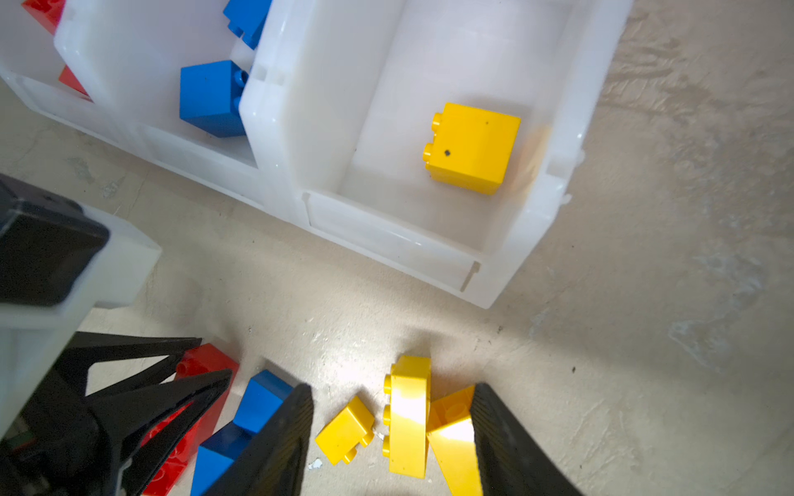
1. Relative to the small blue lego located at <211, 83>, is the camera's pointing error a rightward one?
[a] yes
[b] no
[a] yes
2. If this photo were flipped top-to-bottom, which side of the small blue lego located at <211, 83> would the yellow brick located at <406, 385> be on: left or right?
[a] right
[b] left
[a] right
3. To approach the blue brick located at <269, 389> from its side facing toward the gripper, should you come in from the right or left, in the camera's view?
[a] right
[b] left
[a] right
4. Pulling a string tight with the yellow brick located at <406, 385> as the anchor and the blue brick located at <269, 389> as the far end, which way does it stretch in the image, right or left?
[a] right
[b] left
[b] left
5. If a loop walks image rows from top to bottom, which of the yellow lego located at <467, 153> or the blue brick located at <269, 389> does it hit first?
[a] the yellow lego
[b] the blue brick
[a] the yellow lego
